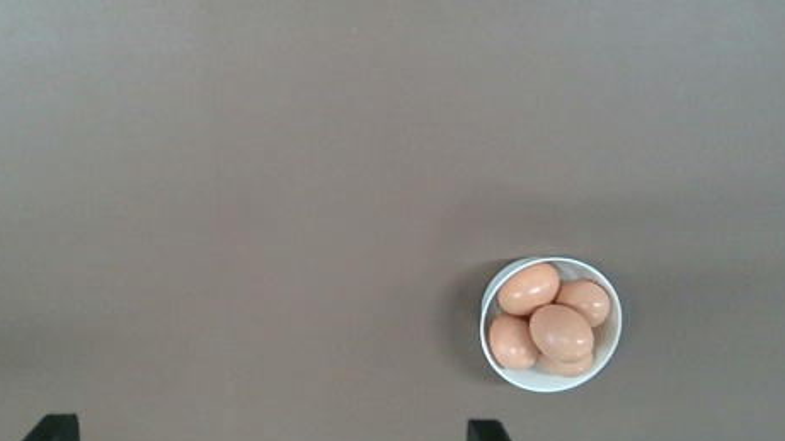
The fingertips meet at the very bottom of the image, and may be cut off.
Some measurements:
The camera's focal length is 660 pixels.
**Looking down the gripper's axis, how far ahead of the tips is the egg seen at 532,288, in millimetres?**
372

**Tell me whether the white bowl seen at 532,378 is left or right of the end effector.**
right

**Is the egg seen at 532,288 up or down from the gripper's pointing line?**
down

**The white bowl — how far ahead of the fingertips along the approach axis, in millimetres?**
373

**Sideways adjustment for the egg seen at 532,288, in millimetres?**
187 right

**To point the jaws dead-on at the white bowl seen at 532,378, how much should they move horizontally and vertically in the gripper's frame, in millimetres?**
191 right / 141 down

